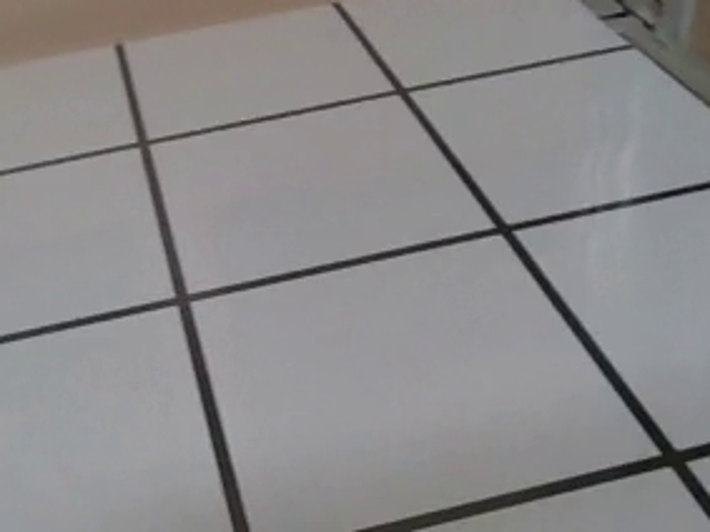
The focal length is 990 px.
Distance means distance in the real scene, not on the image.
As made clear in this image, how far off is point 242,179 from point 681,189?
143 mm

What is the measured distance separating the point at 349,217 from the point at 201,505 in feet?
0.405

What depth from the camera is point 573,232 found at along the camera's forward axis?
308 mm

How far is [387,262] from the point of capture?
0.301 meters

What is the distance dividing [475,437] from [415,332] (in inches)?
1.69

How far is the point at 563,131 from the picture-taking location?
35.8 cm

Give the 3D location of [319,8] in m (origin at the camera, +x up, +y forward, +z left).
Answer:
(0.116, 0.463, 0.017)

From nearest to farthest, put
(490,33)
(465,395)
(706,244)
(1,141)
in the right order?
(465,395), (706,244), (1,141), (490,33)

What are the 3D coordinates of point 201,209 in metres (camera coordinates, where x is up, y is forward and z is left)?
(0.018, 0.331, 0.051)

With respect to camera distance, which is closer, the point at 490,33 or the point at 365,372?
the point at 365,372

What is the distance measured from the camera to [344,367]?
264 millimetres

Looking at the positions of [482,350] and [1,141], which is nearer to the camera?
[482,350]

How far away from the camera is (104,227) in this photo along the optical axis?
1.068 feet

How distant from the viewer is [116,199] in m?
0.340

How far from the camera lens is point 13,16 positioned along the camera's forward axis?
17.50 inches

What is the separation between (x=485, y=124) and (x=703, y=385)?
0.146 m

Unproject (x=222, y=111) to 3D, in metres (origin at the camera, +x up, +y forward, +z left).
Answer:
(0.059, 0.387, 0.052)

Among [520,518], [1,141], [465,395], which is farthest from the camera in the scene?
[1,141]

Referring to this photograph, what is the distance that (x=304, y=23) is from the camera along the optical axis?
449 millimetres

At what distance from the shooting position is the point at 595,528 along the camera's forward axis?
0.710ft

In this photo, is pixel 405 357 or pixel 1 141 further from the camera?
pixel 1 141

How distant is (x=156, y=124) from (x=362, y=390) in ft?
0.566
